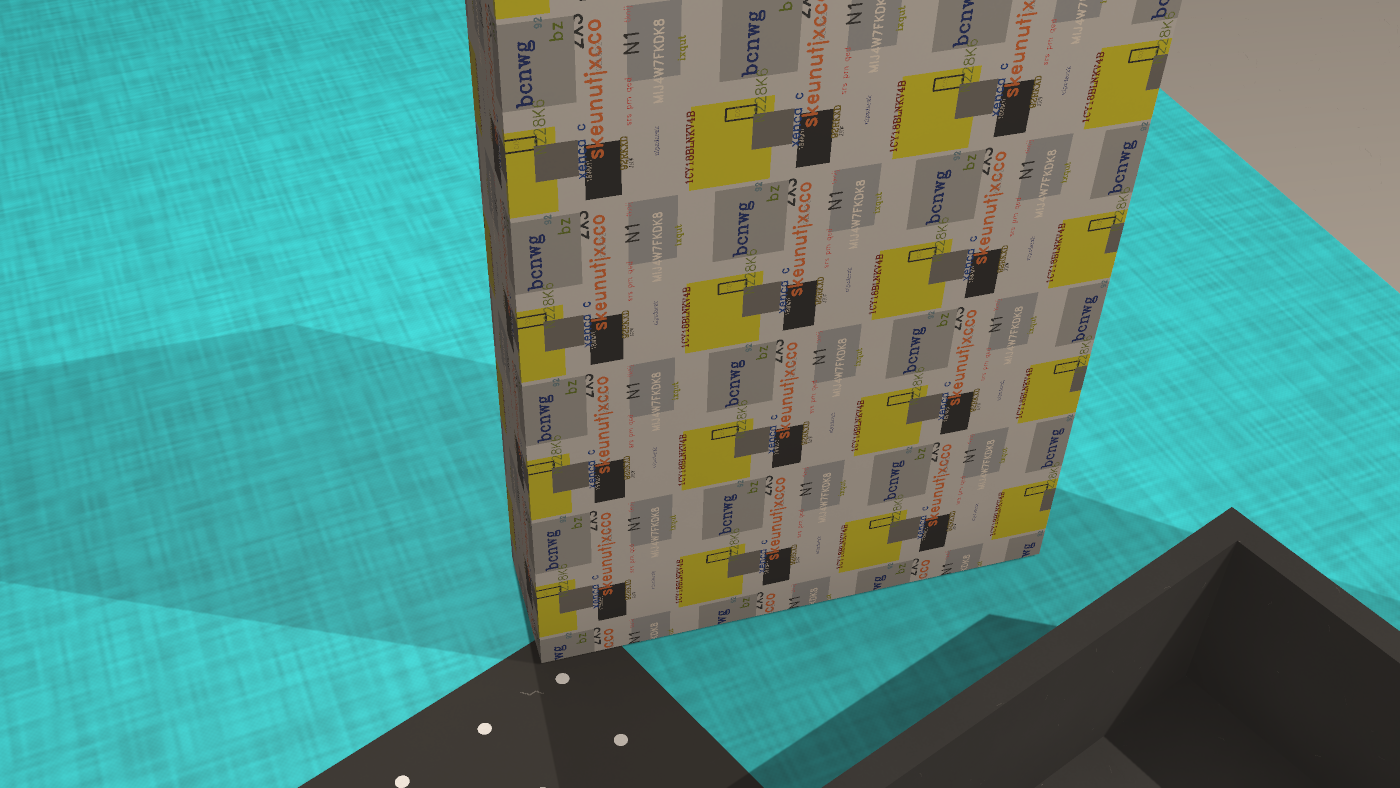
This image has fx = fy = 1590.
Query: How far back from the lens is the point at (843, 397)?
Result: 52.0 centimetres
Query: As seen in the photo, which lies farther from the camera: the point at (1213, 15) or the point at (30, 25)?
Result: the point at (1213, 15)
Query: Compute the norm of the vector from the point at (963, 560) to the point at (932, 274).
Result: 14.8 centimetres
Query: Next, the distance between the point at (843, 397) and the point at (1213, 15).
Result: 181.3 centimetres
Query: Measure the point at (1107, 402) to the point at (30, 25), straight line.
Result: 61.2 centimetres
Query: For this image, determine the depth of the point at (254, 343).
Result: 69.0 centimetres
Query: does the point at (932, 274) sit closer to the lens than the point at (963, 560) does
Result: yes
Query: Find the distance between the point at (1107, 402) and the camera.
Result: 67.6 centimetres
